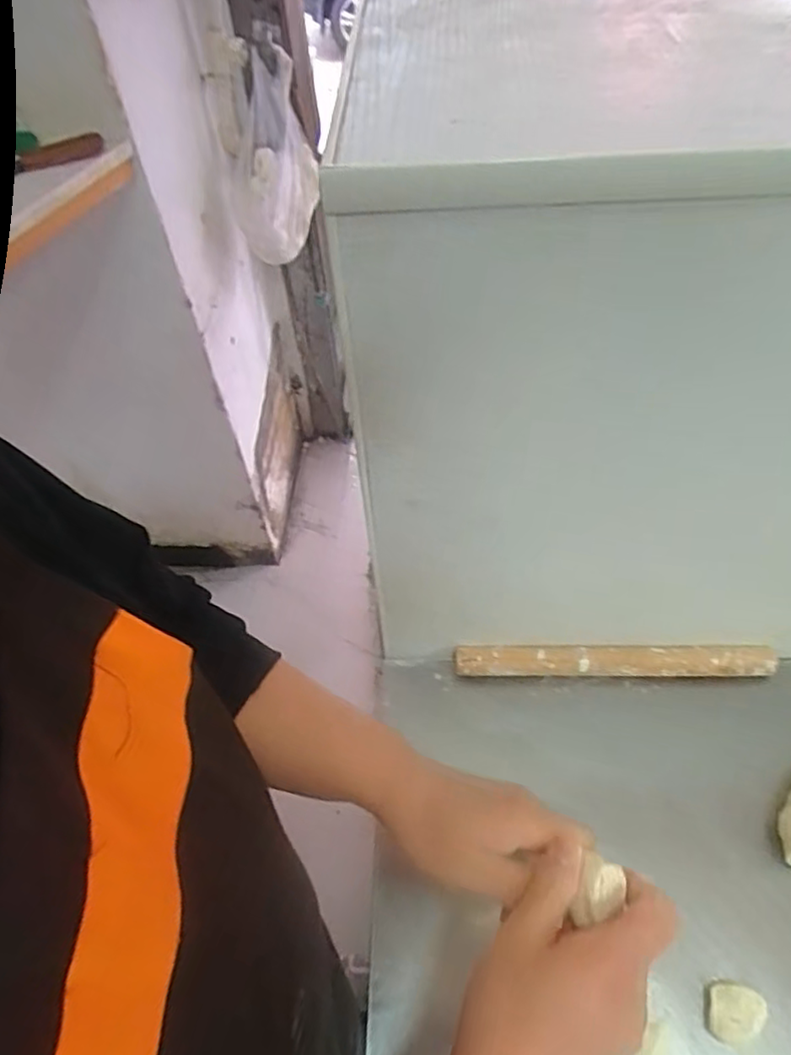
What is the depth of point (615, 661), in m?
0.553
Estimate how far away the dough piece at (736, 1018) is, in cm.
42.0
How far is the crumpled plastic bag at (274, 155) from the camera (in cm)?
119.6
